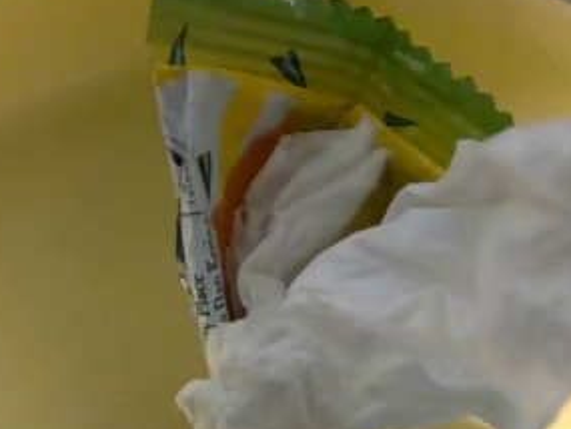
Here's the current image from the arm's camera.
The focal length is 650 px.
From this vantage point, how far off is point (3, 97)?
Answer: 8.7 cm.
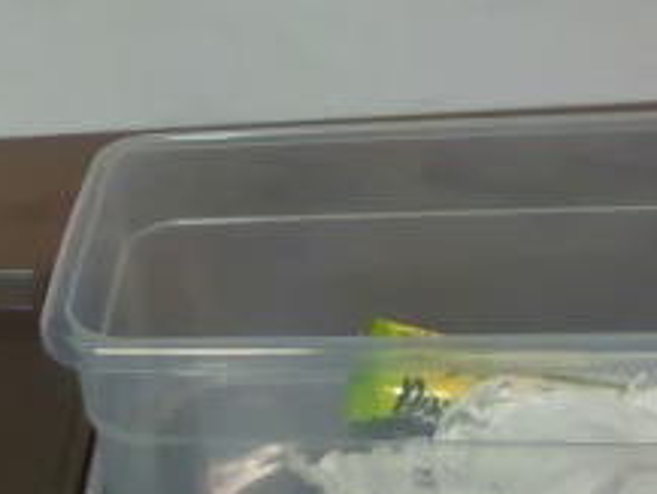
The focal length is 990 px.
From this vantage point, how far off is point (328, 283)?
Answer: 37.4 cm.
